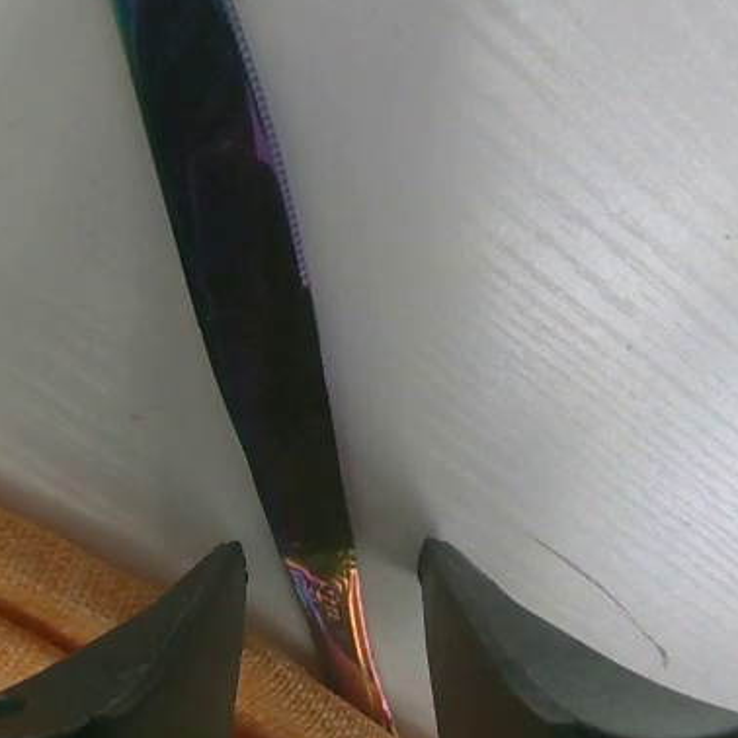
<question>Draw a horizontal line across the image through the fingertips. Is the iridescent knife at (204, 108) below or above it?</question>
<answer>The iridescent knife at (204, 108) appears above the fingertips in the image.</answer>
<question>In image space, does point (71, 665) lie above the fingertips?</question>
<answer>No.</answer>
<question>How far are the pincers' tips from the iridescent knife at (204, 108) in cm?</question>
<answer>8.5 cm from the fingertips.</answer>
